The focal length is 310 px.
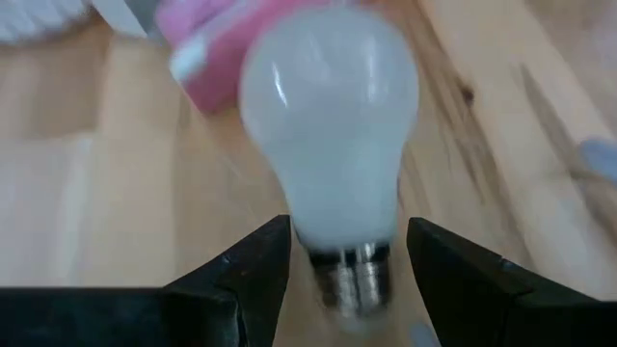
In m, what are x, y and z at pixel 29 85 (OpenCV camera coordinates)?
(-0.143, -0.046, 0.157)

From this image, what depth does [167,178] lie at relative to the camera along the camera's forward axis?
130mm

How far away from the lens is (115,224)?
123 millimetres

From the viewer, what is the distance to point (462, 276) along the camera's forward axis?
0.07 m

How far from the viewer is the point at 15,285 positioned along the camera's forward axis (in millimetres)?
118

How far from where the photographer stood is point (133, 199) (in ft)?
0.42

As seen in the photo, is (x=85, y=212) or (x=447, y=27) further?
(x=447, y=27)

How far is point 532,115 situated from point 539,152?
0.02m

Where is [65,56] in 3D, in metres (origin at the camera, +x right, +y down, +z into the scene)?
(-0.131, -0.064, 0.164)

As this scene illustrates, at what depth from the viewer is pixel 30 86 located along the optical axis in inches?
6.15

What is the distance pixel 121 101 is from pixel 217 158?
0.06m

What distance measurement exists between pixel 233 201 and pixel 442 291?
0.08m

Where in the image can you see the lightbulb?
(328, 145)

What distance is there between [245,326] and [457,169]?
0.10 m

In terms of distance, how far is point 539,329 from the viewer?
5.0 cm

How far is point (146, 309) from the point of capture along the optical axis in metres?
0.04

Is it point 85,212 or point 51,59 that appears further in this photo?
point 51,59

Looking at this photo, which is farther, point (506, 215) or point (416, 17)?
point (416, 17)
